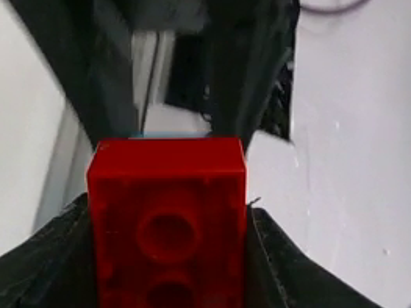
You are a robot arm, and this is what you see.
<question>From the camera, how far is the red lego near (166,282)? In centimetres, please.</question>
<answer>13.0 cm</answer>
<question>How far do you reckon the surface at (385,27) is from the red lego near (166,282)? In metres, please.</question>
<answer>0.560 m</answer>
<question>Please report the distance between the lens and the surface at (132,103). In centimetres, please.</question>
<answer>22.6 cm</answer>
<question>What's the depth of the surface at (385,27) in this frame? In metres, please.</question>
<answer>0.631 m</answer>
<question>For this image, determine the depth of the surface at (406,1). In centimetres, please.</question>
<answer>65.5 cm</answer>
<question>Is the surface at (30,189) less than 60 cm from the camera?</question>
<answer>yes</answer>
